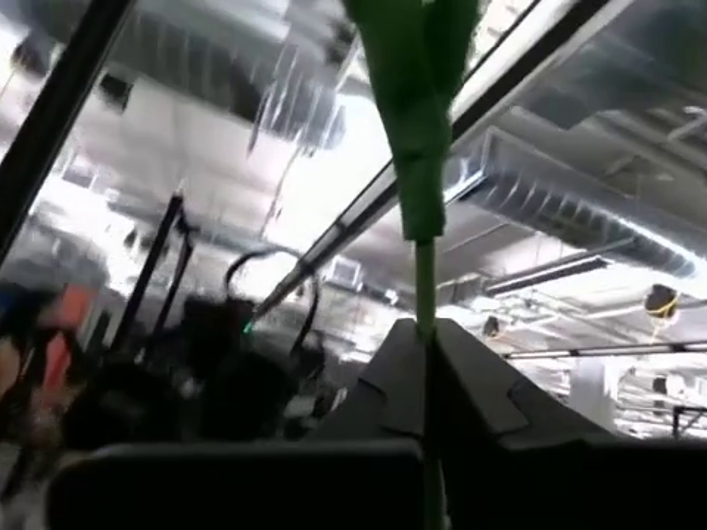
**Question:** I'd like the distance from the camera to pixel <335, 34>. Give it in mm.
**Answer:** 2166 millimeters

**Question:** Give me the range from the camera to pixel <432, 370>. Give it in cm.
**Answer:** 8.6 centimeters

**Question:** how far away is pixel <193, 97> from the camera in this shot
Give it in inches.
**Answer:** 107.9 inches

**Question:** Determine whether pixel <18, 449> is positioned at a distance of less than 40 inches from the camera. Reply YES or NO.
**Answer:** NO

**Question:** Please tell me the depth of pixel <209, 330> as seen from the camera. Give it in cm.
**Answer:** 40.8 centimeters

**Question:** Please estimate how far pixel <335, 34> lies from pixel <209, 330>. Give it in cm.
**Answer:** 207.7 centimeters

